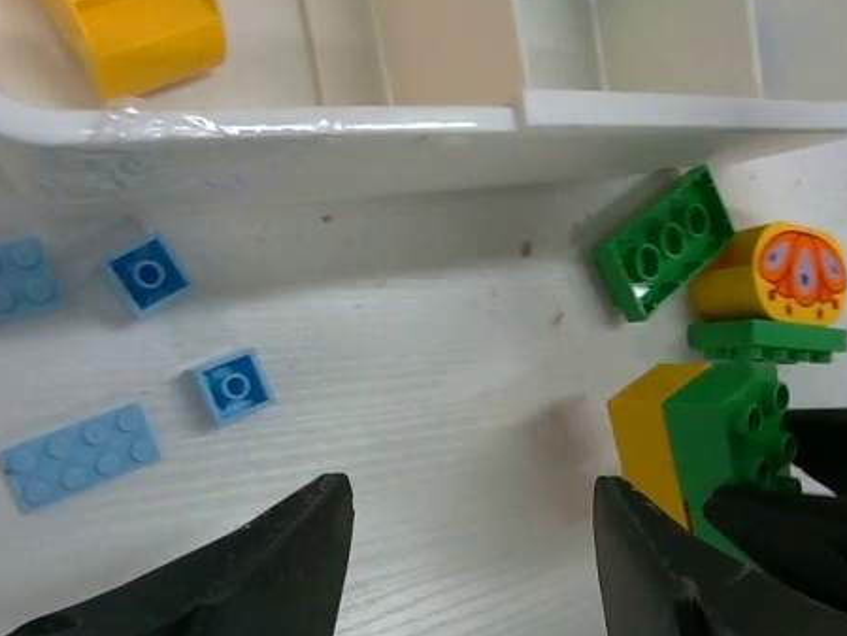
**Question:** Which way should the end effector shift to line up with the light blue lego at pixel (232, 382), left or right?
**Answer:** left

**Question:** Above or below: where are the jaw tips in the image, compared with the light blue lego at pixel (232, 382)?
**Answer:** below

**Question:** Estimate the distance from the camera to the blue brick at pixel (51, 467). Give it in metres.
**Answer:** 0.170 metres

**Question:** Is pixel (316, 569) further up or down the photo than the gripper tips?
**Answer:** down

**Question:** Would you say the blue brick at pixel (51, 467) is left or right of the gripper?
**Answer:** left

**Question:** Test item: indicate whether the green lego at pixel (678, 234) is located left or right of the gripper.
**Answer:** right

